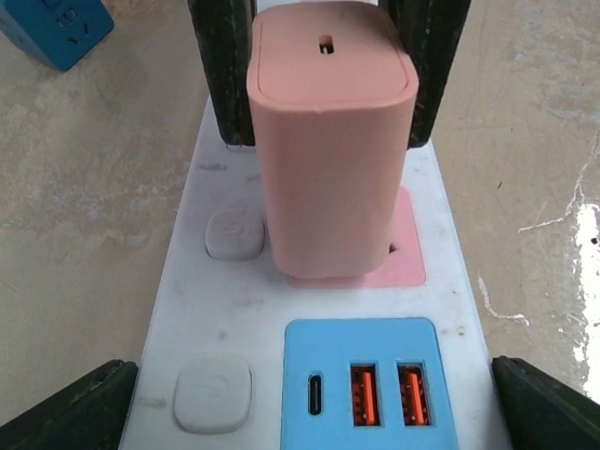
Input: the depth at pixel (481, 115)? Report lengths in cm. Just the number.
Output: 24.3
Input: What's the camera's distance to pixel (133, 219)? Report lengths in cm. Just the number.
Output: 25.2
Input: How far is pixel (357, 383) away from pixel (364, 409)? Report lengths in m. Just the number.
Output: 0.006
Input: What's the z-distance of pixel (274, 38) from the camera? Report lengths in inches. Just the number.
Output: 3.1
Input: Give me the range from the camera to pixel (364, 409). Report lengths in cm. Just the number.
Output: 8.4
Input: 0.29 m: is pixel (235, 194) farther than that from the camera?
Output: no
